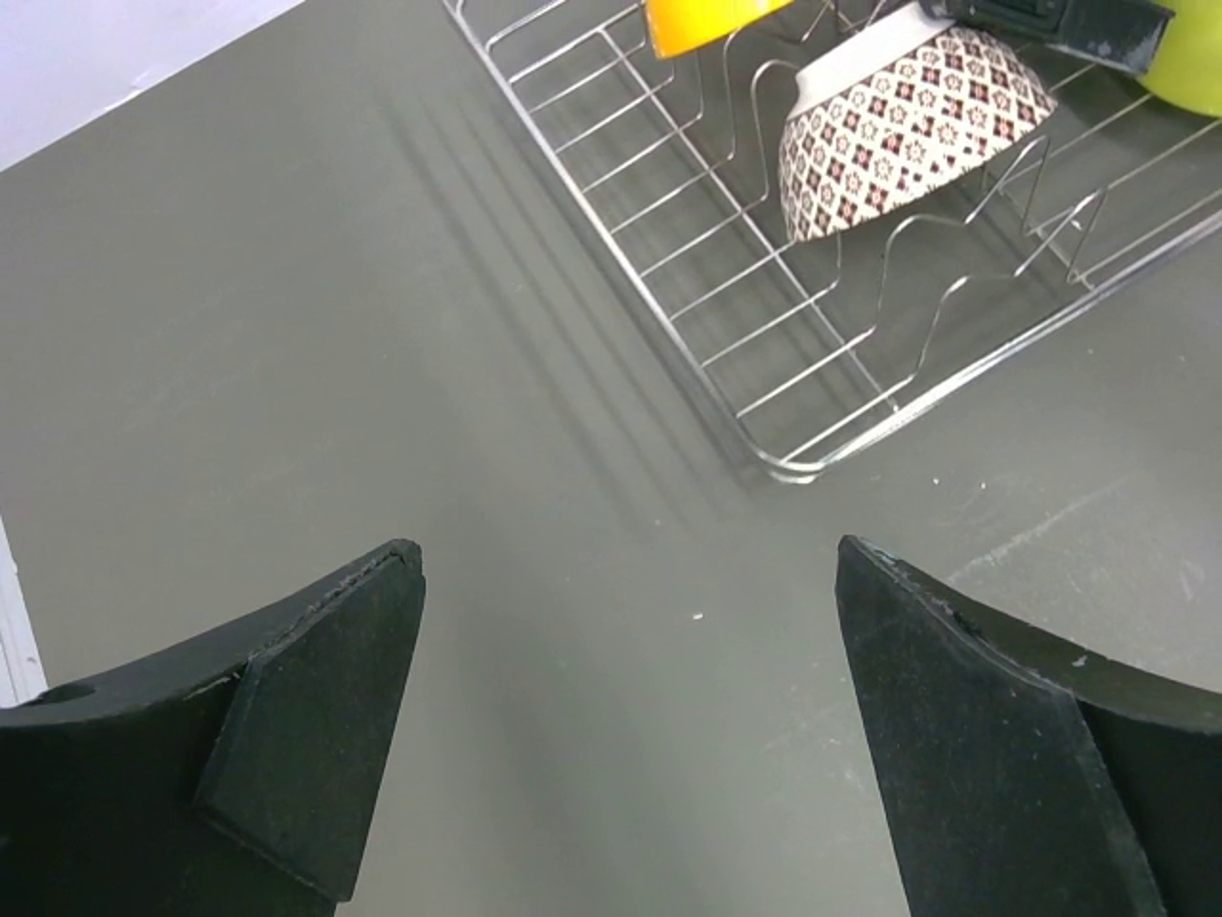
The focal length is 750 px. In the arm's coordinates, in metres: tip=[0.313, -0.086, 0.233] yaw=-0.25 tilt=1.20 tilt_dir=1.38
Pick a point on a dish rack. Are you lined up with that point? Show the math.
Dish rack: pixel (821, 344)
Where the gripper would land if lowered straight down: (698, 643)
Error right in the image ≈ 0.067 m
Error up in the image ≈ 0.146 m
Image right, in the arm's axes = (cos(yaw), sin(yaw)) = (cos(-0.25), sin(-0.25)) = (0.969, -0.247)
Image up, in the arm's axes = (-sin(yaw), cos(yaw)) = (0.247, 0.969)
Move = error right × image right + error up × image up = 0.067 × (0.969, -0.247) + 0.146 × (0.247, 0.969) = (0.101, 0.125) m
New position = tip + move = (0.313, -0.086) + (0.101, 0.125) = (0.414, 0.039) m
Distance to move = √(0.101² + 0.125²) = 0.161 m
Lined up (within 0.02 m)? 0.161 ≥ 0.02, so no
